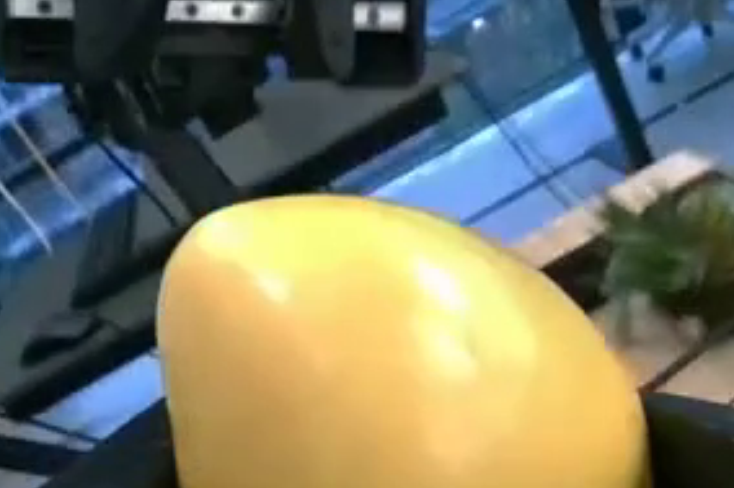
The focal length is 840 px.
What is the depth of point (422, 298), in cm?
8.4
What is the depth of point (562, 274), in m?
0.714
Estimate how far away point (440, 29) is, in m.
3.585
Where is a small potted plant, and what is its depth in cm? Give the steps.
Location: (699, 249)
Opposite edges: (689, 315), (701, 184)
Apparent size = sqrt((701 - 689)^2 + (315 - 184)^2) = 132 px
Physical size ≈ 9.0 cm
Depth = focal length * physical size / apparent size = 840 * 9.0 / 132 = 57.3 cm
